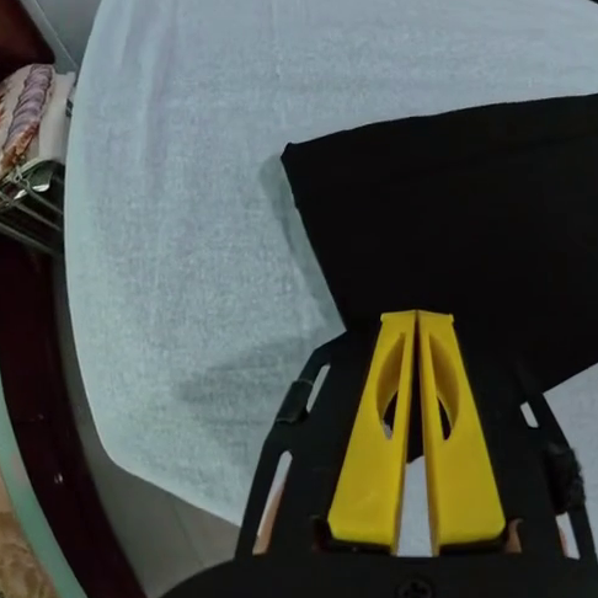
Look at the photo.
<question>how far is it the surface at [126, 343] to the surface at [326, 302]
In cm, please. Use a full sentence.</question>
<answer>The estimated distance from the surface at [326, 302] to the surface at [126, 343] is 14.1 centimeters.</answer>
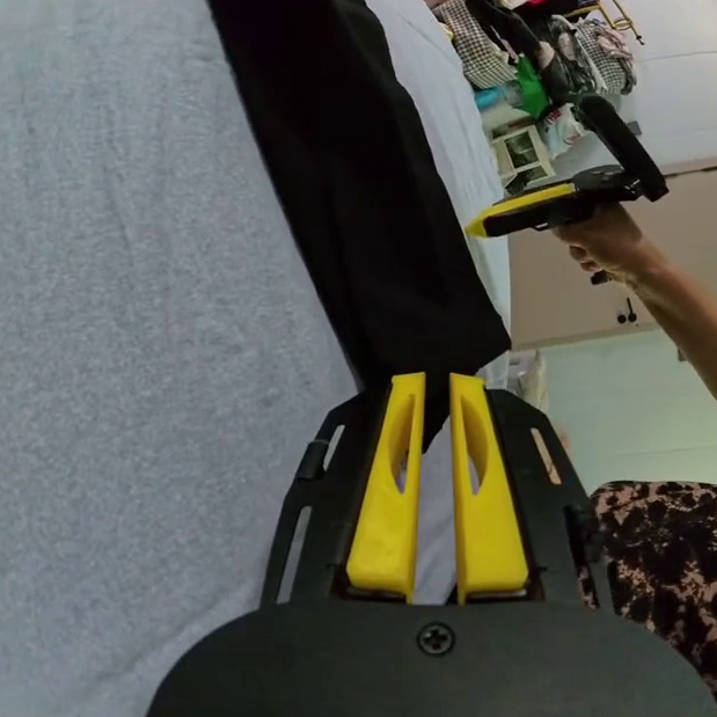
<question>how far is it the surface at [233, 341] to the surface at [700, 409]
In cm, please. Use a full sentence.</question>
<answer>The estimated distance from the surface at [700, 409] to the surface at [233, 341] is 327.5 centimeters.</answer>
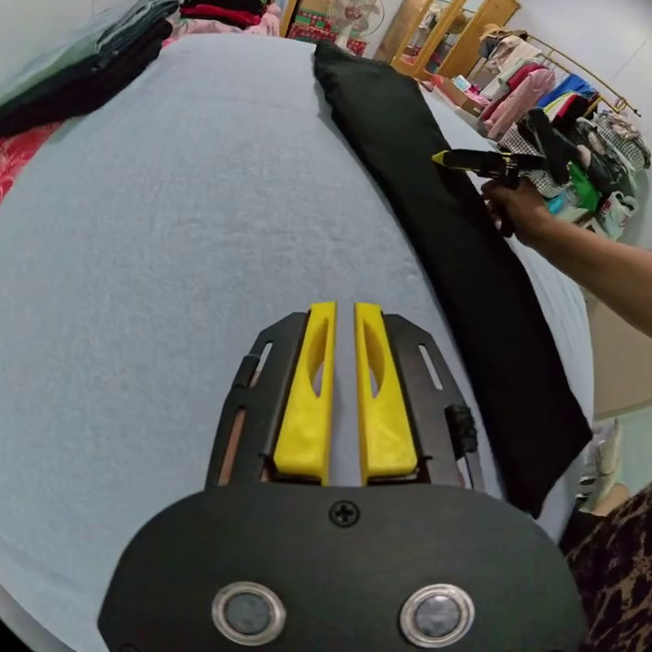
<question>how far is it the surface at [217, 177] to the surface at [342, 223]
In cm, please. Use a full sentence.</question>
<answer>The estimated distance from the surface at [342, 223] to the surface at [217, 177] is 16.3 centimeters.</answer>
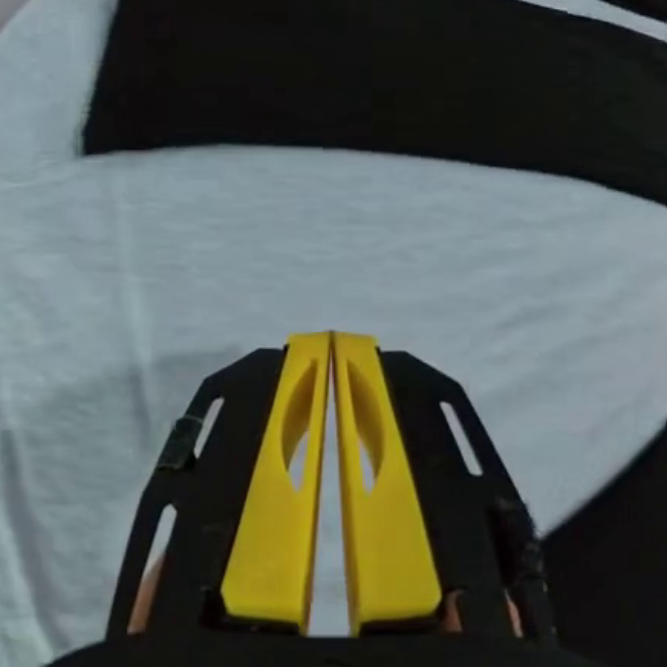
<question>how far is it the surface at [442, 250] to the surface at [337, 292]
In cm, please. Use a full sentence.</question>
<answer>The estimated distance from the surface at [337, 292] to the surface at [442, 250] is 8.2 centimeters.</answer>
